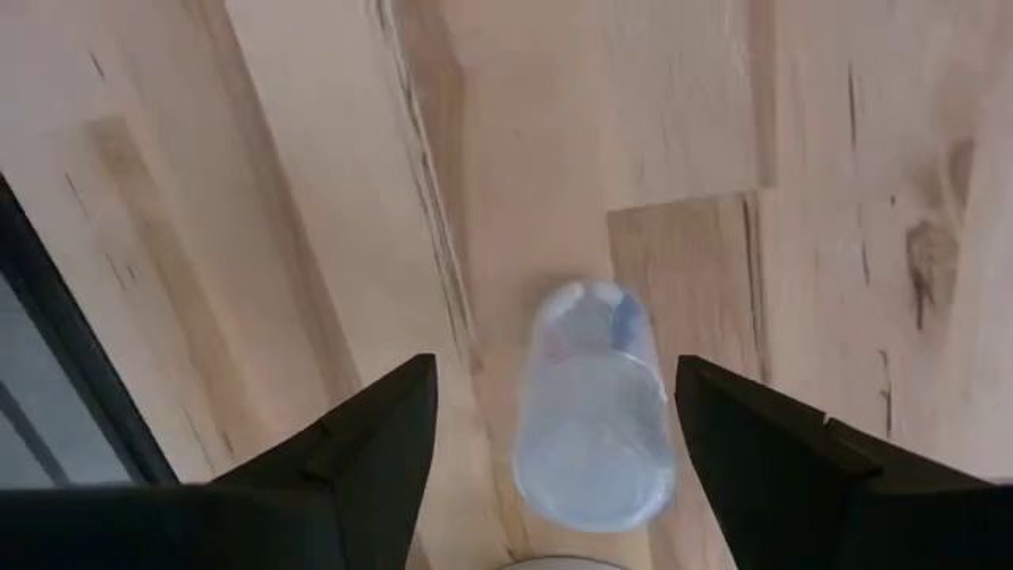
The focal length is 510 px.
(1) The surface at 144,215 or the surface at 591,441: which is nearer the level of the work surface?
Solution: The surface at 144,215.
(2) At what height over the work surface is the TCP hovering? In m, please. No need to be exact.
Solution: 0.04 m.
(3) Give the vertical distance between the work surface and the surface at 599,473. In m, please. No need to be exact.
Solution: 0.06 m.
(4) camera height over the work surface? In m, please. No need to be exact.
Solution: 0.14 m.
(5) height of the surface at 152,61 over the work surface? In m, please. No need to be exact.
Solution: 0.00 m.
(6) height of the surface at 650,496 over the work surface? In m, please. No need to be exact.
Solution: 0.06 m.
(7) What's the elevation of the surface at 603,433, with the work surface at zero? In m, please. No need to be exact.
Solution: 0.06 m.
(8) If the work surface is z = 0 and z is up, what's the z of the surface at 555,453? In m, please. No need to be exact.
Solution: 0.06 m.
